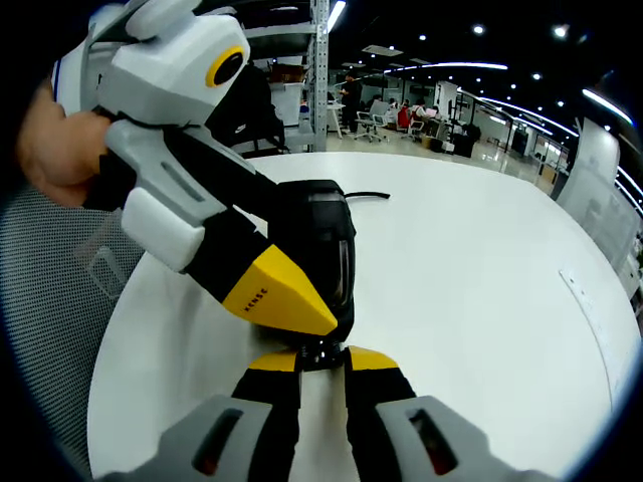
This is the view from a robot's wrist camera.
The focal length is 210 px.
Estimate the camera's range to point (199, 328). Measure in m. Just the number.
0.130

Estimate the camera's range to point (263, 313). Measure in m. Just the number.
0.078

Estimate the camera's range to point (279, 268). Measure in m. Just the number.
0.079

Estimate the camera's range to point (426, 91). Measure in m. Just the number.
4.171

Estimate the camera's range to point (358, 215). Measure in m. Just the number.
0.251

Estimate the camera's range to point (445, 320). Measure in m. Just the number.
0.140

How far is point (257, 294) from where the picture was taken, in m? Just the number.
0.073

